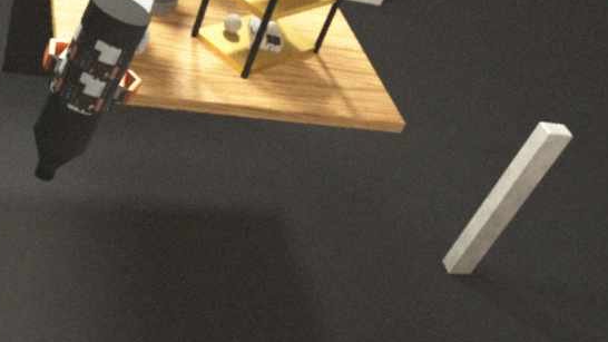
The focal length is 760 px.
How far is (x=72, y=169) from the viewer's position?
252.1 cm

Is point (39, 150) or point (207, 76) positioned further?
point (207, 76)

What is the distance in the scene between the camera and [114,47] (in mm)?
1000

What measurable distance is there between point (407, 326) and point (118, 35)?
1814 mm

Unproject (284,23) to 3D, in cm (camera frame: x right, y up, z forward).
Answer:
(-4.8, 36.2, 184.9)

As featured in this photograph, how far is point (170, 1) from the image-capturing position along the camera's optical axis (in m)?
1.70

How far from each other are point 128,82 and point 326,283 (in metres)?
1.51

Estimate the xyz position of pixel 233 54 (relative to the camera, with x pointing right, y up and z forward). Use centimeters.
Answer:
(-15.6, 25.9, 166.2)

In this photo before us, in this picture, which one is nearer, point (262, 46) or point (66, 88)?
point (66, 88)

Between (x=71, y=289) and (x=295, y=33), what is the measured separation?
3.279ft

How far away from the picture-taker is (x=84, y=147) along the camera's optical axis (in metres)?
1.10

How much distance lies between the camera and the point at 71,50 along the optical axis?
1.02 metres

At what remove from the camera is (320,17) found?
1980 millimetres

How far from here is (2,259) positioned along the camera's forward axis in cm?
215.8

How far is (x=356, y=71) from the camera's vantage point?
1.83 meters

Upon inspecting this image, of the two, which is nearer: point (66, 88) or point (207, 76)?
point (66, 88)

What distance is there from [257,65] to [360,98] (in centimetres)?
25.4
